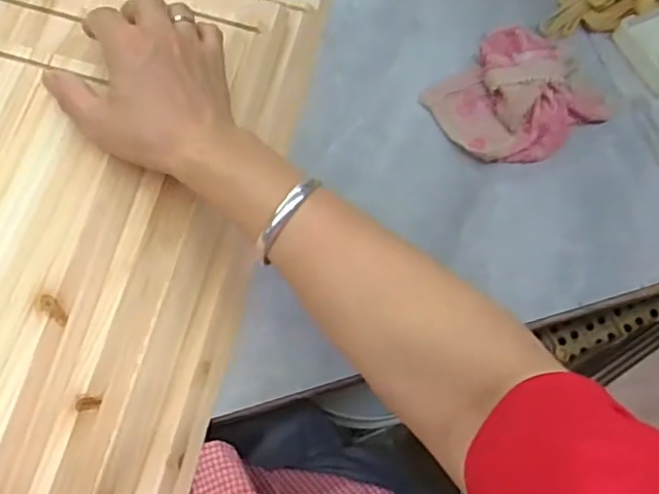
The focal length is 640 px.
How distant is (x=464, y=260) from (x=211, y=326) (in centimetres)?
19.3

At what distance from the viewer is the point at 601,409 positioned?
272mm

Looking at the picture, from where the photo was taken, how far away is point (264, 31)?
0.491 metres

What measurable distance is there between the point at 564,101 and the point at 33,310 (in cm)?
41.1

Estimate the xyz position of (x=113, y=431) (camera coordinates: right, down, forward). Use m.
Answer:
(-0.135, 0.115, 0.387)

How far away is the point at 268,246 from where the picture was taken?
14.45 inches

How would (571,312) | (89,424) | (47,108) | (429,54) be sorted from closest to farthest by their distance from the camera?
(89,424)
(47,108)
(571,312)
(429,54)

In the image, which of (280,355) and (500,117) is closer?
(280,355)

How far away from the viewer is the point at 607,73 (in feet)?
1.794

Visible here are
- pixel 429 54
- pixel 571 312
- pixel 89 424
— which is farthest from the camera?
pixel 429 54

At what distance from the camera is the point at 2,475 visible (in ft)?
1.138

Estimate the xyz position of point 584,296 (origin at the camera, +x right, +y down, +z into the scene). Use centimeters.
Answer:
(18.7, 3.7, 48.4)

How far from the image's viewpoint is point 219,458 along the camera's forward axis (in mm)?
419

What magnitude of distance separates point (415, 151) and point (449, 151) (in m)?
0.026

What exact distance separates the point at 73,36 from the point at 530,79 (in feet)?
1.129

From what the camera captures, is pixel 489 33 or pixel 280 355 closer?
pixel 280 355

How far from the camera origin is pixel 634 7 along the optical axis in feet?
1.810

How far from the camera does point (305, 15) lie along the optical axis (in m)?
0.529

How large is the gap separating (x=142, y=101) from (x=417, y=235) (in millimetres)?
226

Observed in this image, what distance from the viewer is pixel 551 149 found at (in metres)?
0.508

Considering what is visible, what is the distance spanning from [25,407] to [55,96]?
0.201 metres

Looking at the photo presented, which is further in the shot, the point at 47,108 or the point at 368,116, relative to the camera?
the point at 368,116

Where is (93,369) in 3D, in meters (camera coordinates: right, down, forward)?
(-0.146, 0.076, 0.384)
